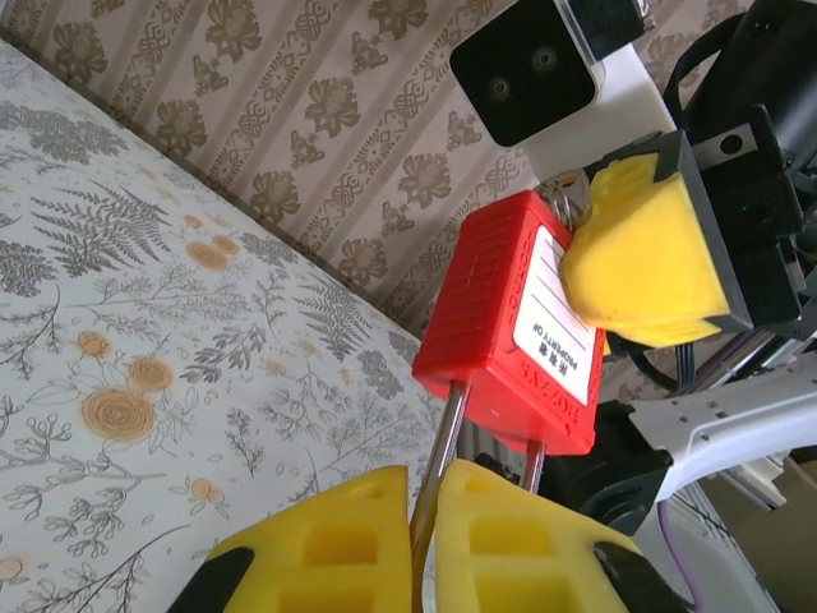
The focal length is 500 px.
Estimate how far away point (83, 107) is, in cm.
53.9
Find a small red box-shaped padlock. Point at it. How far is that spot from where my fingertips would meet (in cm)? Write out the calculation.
Where the fingertips would meet: at (422, 489), depth ≈ 9.4 cm
Small red box-shaped padlock: at (506, 337), depth ≈ 8.9 cm
Forward = object depth - fingertip depth = 8.9 - 9.4 = -0.5 cm
Right of the fingertips ≈ 1.5 cm
Down from the fingertips ≈ -2.9 cm
Straight-line distance = √(forward² + right² + down²) = √((-0.5)² + 1.5² + (-2.9)²) = 3.3 cm
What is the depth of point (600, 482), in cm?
34.3
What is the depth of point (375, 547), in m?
0.066
